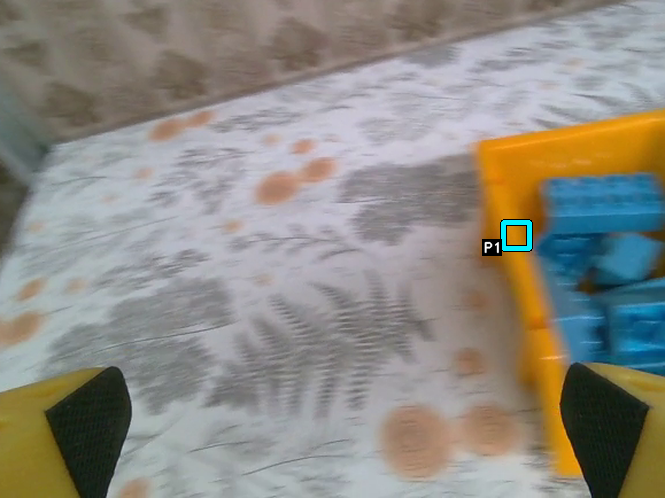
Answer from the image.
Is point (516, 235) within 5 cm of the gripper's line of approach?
Nope
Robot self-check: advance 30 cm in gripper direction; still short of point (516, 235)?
Nope
